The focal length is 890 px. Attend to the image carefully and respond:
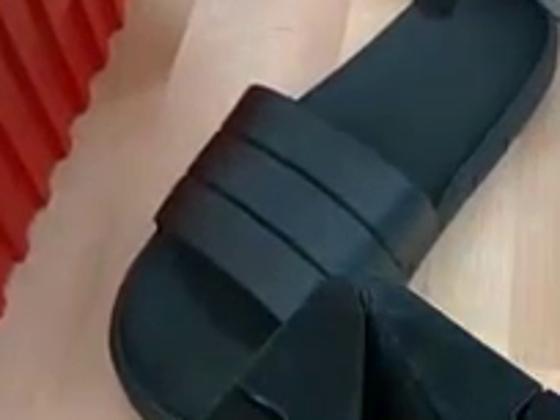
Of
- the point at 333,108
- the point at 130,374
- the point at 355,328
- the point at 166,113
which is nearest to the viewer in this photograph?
the point at 355,328

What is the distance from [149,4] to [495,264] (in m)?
0.270

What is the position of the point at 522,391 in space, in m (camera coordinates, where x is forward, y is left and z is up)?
(0.076, -0.020, -0.015)

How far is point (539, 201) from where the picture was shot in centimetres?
41.2

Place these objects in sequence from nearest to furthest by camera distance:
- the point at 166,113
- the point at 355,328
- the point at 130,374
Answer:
the point at 355,328 → the point at 130,374 → the point at 166,113

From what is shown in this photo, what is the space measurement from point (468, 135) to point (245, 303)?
12.3cm

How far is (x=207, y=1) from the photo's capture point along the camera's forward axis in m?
0.531

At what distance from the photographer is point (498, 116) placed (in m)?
0.402

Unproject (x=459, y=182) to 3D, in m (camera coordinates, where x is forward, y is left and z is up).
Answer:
(0.393, -0.079, 0.012)

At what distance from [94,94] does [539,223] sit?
9.94 inches

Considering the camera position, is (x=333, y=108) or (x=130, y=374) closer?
(x=130, y=374)

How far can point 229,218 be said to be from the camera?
1.175 feet

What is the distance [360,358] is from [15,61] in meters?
0.354

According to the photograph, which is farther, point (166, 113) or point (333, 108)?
point (166, 113)

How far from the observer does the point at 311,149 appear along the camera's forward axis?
1.181 feet

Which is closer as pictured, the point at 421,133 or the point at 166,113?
the point at 421,133

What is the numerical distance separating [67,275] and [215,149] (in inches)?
4.25

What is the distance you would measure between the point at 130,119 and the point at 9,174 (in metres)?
0.090

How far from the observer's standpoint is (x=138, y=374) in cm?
36.0

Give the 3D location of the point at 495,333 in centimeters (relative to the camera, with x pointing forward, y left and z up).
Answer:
(37.8, -9.0, -5.1)

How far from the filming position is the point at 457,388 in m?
0.076

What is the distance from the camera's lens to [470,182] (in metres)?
0.405

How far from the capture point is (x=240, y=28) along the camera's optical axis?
1.683 feet
